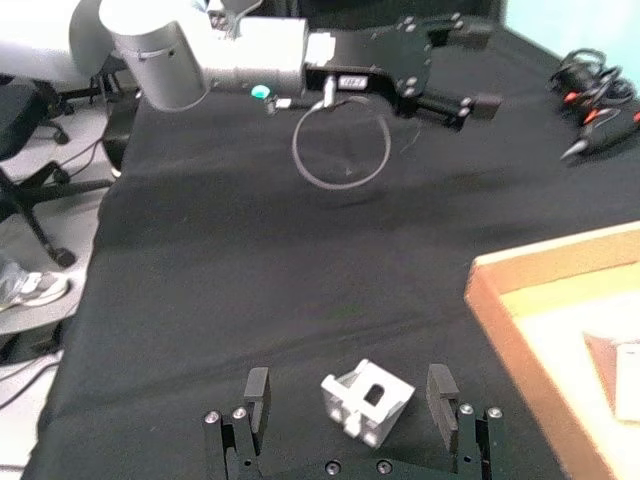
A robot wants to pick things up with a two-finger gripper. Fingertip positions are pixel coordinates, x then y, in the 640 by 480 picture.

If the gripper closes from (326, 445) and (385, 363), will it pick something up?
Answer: Yes

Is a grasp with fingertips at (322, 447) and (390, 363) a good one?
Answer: Yes

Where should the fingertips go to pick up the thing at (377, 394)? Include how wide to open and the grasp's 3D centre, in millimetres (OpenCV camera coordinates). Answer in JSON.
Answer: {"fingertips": [[327, 368], [415, 429]], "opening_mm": 59, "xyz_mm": [28, 88, 221]}

